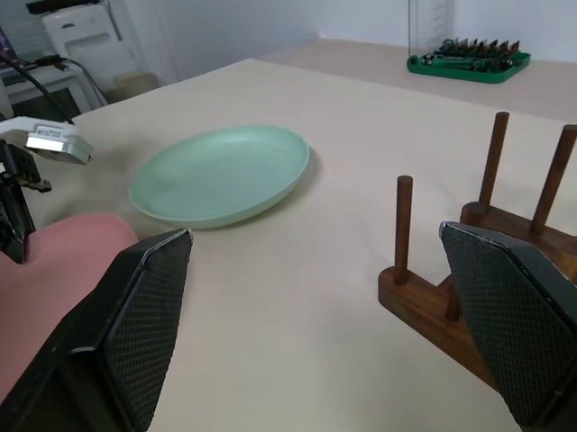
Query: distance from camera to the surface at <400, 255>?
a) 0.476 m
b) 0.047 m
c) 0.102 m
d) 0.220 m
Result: d) 0.220 m
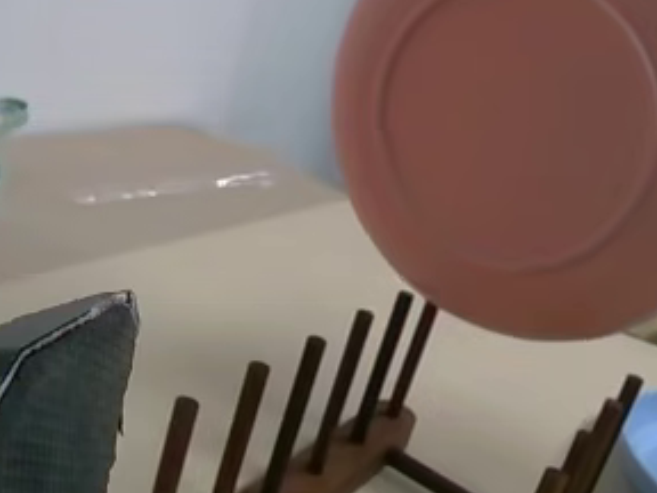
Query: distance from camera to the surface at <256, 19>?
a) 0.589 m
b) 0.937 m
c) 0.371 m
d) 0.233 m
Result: b) 0.937 m
